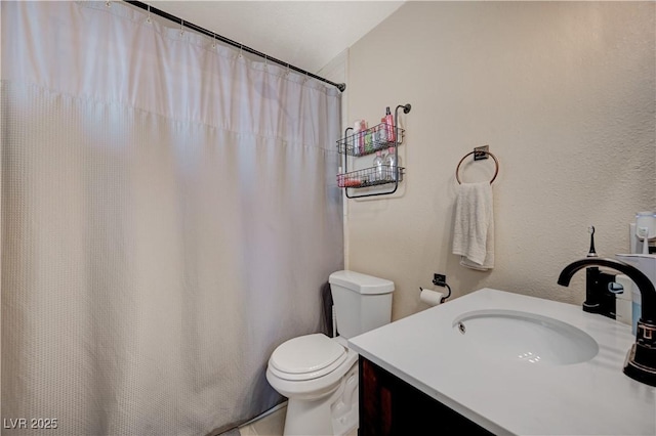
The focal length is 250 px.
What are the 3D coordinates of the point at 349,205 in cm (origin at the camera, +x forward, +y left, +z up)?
(183, -15, 9)

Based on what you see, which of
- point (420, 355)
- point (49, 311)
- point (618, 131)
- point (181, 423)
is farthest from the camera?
point (181, 423)

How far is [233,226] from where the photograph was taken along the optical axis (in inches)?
55.2

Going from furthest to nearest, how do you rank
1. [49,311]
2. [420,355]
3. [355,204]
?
[355,204]
[49,311]
[420,355]

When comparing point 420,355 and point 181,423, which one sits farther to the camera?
point 181,423

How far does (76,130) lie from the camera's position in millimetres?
1031

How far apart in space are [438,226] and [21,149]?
5.76ft

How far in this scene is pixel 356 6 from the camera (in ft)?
4.68

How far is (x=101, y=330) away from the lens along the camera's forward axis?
107cm

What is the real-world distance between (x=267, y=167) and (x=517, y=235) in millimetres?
1291

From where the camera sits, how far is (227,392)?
53.7 inches

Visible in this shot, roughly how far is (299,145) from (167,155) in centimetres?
76

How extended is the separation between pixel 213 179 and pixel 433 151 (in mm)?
1157

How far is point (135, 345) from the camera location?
1133 mm

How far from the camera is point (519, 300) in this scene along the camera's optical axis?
3.00ft

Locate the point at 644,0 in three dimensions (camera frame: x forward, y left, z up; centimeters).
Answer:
(77, -96, 66)

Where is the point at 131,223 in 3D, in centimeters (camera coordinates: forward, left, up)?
(114, 87, -3)

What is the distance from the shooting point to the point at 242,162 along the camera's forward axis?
145 centimetres

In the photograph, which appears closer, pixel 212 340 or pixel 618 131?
pixel 618 131

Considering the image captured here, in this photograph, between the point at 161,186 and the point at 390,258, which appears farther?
the point at 390,258

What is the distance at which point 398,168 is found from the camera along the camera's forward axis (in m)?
1.44

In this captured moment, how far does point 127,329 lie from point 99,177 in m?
0.67

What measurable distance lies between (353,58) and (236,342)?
1.94 meters
